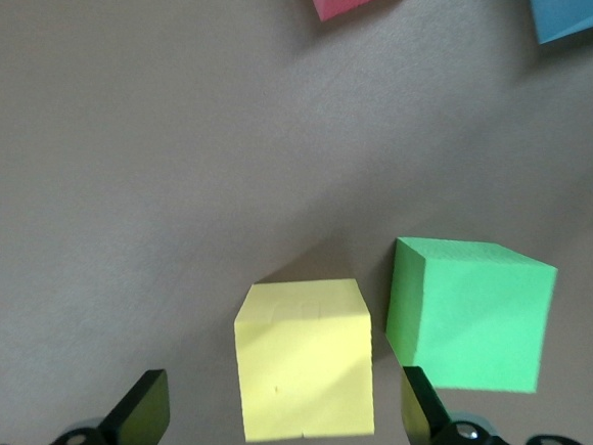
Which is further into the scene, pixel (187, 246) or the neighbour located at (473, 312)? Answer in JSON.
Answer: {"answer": "pixel (187, 246)"}
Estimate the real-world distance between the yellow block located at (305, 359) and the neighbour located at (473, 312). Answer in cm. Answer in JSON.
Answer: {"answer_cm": 8.0}
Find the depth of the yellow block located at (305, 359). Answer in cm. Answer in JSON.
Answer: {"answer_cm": 18.1}
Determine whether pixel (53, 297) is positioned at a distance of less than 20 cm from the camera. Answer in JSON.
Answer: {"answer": false}
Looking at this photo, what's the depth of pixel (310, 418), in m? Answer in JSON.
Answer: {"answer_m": 0.184}
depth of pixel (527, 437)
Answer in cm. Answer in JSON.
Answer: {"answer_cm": 24.7}
